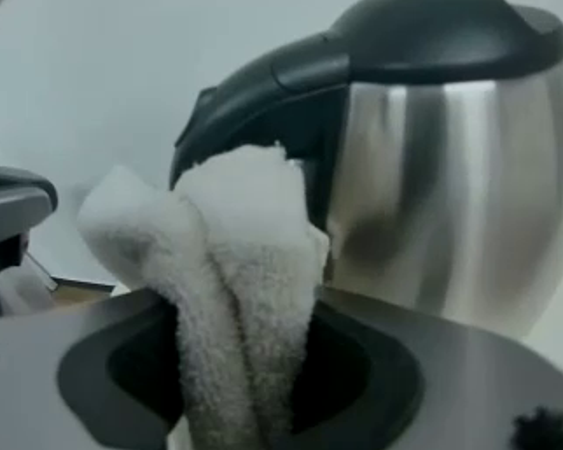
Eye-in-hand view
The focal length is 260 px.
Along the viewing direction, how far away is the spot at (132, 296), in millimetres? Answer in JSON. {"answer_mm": 81}
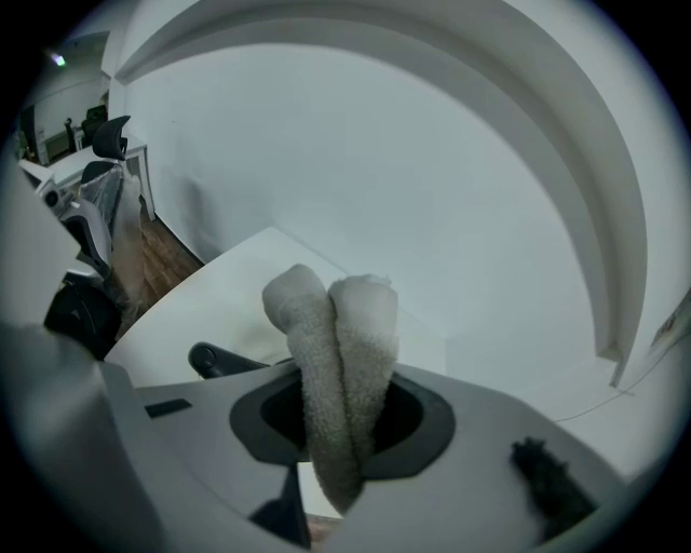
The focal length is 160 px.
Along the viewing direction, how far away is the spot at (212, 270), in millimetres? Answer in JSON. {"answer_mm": 347}
